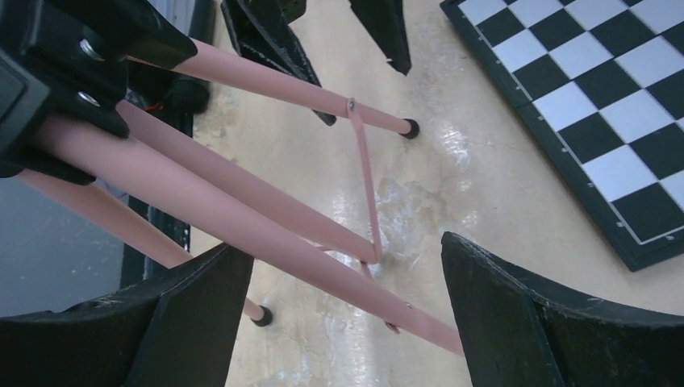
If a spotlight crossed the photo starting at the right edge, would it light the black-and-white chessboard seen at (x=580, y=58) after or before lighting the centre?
before
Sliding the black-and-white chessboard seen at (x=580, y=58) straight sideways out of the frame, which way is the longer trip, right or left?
left
